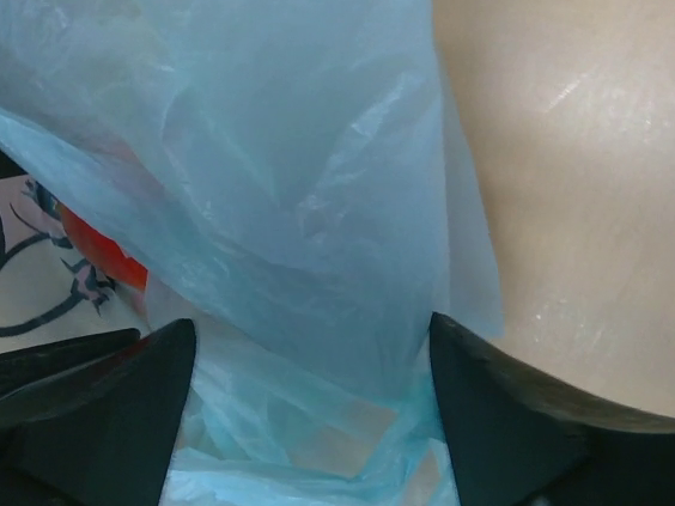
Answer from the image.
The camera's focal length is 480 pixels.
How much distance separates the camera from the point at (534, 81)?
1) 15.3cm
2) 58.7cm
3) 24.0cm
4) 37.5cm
1) 15.3cm
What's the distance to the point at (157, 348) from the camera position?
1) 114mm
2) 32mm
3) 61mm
1) 114mm
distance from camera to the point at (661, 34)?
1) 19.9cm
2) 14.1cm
2) 14.1cm
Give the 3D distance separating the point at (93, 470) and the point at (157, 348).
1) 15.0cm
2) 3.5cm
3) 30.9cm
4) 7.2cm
2) 3.5cm
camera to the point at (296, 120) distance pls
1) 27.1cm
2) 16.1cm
2) 16.1cm
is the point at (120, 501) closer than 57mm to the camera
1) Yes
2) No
2) No
